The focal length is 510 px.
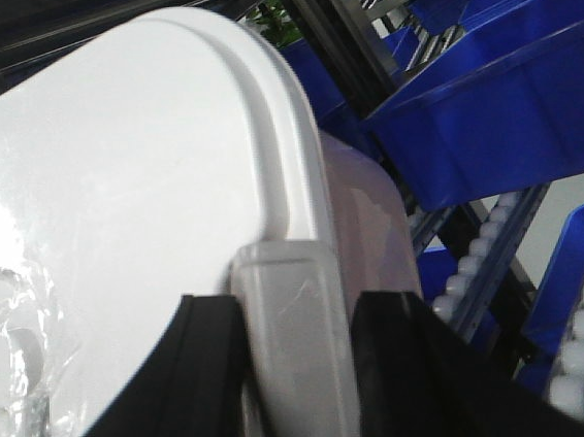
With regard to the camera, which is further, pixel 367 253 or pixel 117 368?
pixel 367 253

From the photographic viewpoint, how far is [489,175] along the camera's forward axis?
701 mm

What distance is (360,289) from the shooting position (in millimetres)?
179

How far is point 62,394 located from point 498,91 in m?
0.60

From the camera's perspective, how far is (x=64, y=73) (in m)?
0.17

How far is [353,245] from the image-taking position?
0.590 ft

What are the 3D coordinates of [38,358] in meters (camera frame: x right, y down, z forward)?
(-0.080, 0.044, 0.165)

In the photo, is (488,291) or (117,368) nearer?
(117,368)

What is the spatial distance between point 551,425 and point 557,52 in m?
0.59

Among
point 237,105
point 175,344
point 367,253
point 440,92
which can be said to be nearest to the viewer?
point 175,344

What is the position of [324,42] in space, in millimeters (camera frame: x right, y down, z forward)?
(56, -307, 874)

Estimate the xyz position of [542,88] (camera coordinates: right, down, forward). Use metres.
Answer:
(0.292, -0.153, 0.592)

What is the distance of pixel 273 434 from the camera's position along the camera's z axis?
10.0cm

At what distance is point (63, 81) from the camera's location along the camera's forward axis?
0.17 metres

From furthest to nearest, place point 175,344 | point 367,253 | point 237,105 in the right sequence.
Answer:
point 367,253 > point 237,105 > point 175,344

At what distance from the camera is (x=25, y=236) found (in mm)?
171

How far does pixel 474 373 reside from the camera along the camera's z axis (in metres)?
0.08

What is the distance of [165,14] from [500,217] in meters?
0.73

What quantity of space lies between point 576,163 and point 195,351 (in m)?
0.65

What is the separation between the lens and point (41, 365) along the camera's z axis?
0.539 ft

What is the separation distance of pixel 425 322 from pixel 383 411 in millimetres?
25

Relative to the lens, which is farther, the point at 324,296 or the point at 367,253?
the point at 367,253

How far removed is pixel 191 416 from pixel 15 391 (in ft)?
0.40
